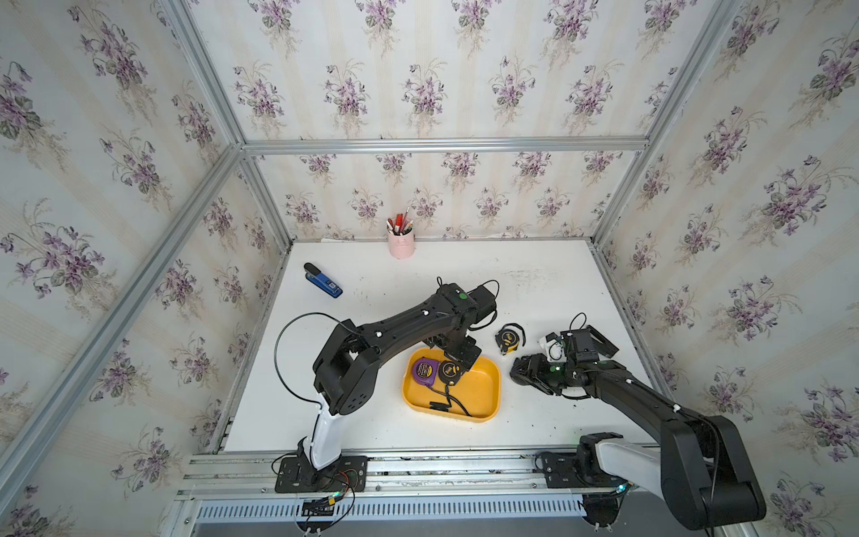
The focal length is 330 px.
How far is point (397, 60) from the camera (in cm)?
82.2
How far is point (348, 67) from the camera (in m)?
0.832
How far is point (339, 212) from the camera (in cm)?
117.7
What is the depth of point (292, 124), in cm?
93.5
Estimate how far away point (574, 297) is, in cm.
108.1
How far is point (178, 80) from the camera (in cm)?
74.4
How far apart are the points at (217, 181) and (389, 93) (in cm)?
49.6
